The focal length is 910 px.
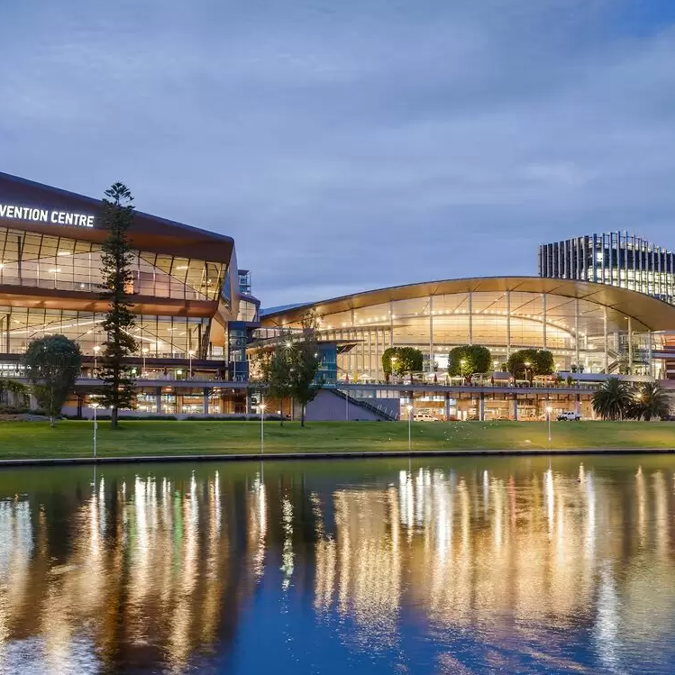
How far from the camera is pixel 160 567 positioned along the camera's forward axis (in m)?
19.0

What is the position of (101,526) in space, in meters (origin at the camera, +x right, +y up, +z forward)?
(-6.43, -5.15, 24.71)

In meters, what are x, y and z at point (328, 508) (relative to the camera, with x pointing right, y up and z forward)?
(-0.29, -5.41, 28.69)

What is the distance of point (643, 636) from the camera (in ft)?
44.9

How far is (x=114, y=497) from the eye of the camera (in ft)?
106

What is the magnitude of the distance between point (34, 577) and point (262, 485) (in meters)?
19.6

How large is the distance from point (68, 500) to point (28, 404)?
48553 millimetres

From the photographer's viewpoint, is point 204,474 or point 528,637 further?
point 204,474

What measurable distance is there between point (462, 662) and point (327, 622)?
2809 millimetres

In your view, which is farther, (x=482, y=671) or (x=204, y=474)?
(x=204, y=474)

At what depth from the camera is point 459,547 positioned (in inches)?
849

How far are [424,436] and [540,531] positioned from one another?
48.1 m

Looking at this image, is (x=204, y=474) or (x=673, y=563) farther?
(x=204, y=474)

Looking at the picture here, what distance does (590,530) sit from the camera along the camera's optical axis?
24.4m

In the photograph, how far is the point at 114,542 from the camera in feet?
73.3

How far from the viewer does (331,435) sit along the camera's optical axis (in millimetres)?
68822

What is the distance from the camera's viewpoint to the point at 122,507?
29199mm

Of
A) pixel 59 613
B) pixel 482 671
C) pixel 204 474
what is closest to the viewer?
pixel 482 671

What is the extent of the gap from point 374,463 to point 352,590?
35.2 meters

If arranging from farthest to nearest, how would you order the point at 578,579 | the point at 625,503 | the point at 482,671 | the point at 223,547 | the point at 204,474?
the point at 204,474
the point at 625,503
the point at 223,547
the point at 578,579
the point at 482,671

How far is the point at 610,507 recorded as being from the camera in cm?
2963

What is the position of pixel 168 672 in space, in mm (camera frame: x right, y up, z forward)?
(-2211, -4399, 11929)

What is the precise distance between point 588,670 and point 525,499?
20360 mm
